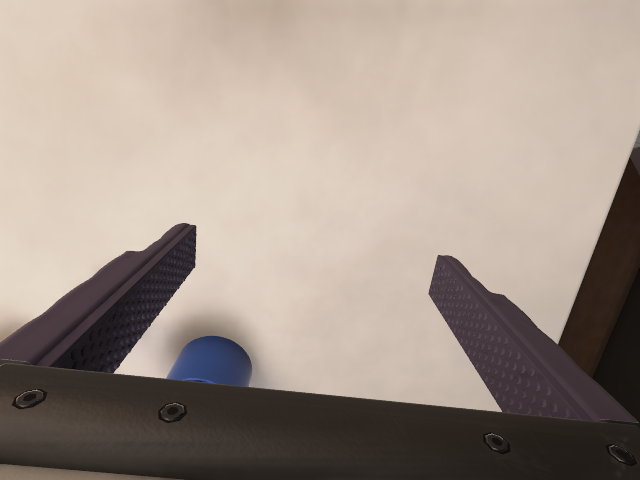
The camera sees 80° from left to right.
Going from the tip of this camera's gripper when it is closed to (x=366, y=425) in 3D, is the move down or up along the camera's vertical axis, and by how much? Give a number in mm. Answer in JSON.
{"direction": "down", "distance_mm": 23}

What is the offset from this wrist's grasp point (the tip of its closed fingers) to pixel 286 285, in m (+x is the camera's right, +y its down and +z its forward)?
(-0.036, 0.040, 0.220)

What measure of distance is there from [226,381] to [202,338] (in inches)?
2.92

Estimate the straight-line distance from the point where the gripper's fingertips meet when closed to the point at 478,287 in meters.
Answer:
0.08

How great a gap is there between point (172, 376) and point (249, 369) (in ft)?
0.29

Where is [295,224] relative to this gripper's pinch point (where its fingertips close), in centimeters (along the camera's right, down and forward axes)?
(-2.4, -2.8, 19.8)

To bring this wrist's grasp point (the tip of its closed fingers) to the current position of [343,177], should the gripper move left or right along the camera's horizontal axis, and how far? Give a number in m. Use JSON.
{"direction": "right", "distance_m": 0.026}

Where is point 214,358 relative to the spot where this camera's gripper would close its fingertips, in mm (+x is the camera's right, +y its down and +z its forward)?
(-111, 116, 202)

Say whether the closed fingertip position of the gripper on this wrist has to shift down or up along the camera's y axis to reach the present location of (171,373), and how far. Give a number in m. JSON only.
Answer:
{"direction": "down", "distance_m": 0.128}

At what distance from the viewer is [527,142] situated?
1.255 ft

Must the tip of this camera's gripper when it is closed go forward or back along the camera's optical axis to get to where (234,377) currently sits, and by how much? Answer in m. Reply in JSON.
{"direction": "forward", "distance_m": 0.196}

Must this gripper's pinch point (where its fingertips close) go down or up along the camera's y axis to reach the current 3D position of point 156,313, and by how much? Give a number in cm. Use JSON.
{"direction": "down", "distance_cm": 1.9}

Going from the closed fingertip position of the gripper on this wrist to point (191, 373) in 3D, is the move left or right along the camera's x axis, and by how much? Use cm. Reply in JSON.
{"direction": "left", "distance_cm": 12.7}

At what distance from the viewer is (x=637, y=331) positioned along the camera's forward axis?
1.22m

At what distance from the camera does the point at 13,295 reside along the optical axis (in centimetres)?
42.7

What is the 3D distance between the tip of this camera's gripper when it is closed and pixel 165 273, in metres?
0.08

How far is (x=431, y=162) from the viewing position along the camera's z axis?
0.39m

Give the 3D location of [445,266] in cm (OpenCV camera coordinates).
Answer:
(6.4, 1.3, 19.5)

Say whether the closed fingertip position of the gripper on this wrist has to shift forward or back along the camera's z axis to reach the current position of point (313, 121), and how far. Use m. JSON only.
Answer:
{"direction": "forward", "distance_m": 0.165}
